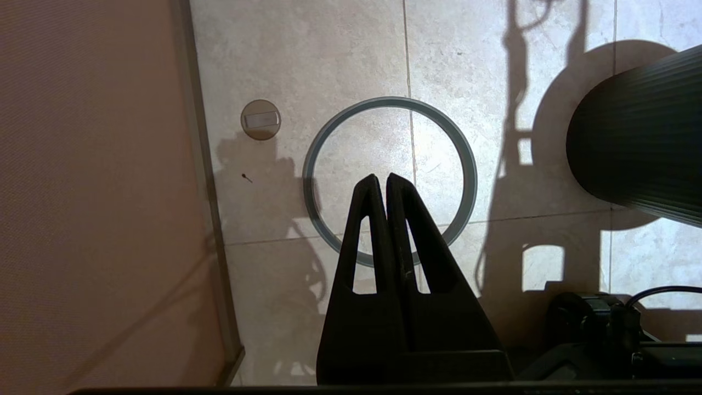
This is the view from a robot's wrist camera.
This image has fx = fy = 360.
Please tell me the depth of point (378, 46) as seen from the camera. Answer in centimeters. Format: JSON
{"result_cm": 51.8}
Depth estimate for point (268, 349), please. Answer in centimeters. Format: JSON
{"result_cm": 59.4}
how far away is point (381, 157) from the camera in this shot
Answer in centimeters. Format: JSON
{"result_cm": 54.4}
For this image, determine the depth of point (327, 121). Answer in centimeters. Format: JSON
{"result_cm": 53.4}
what is distance of point (208, 215) to the camera
Answer in centimeters. Format: JSON
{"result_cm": 51.1}
Estimate how far from the lens point (561, 271) is. Answer in centimeters. Format: JSON
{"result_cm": 57.8}
